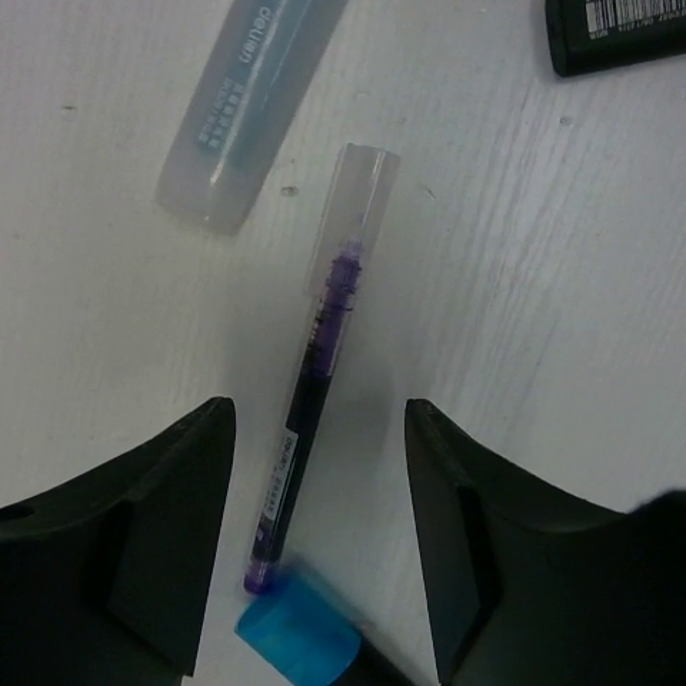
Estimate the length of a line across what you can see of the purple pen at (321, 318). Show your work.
Physical size ≈ 13.9 cm
Opposite edges: (244, 577), (373, 148)
Size in pixels = √((373 - 244)² + (577 - 148)²) = 448 px
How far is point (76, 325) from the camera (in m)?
0.163
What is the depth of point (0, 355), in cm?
16.5
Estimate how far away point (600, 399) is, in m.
0.170
